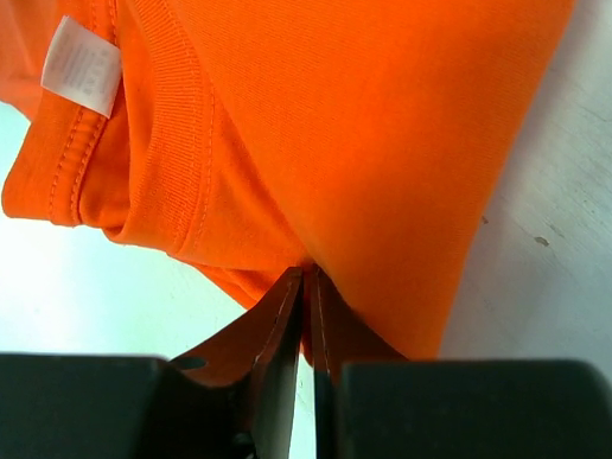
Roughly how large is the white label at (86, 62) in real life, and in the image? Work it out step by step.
Physical span: about 2.4 cm
Edge pixels: (70, 100), (98, 37)
Span in the image = sqrt((98 - 70)^2 + (100 - 37)^2) = 69 px
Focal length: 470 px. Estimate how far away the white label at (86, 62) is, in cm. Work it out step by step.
Distance = focal length * physical span / span in the image = 470 * 2.4 / 69 = 16.3 cm
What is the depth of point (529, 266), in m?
0.113
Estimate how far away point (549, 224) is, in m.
0.109
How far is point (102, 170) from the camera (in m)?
0.175
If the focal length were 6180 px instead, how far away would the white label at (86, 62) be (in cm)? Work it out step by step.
Distance = focal length * physical span / span in the image = 6180 * 2.4 / 69 = 215.0 cm
